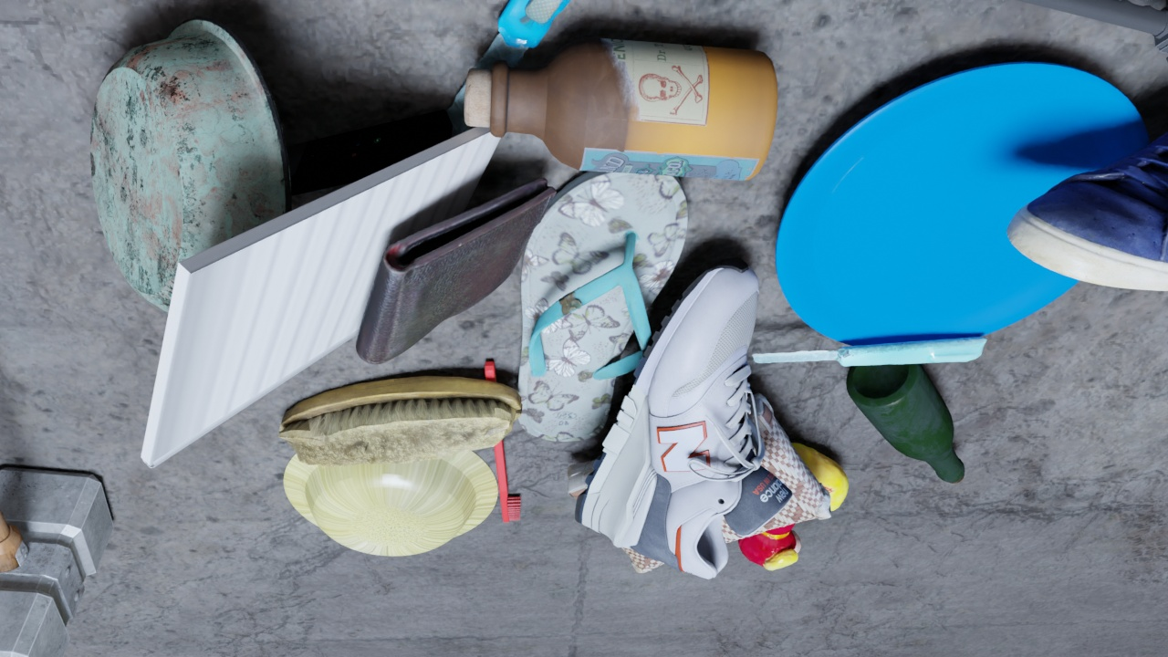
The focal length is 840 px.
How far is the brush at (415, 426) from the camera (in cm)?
63.3
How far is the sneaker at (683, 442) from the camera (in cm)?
57.6
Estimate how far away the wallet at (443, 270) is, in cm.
48.7
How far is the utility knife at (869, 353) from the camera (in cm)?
59.0
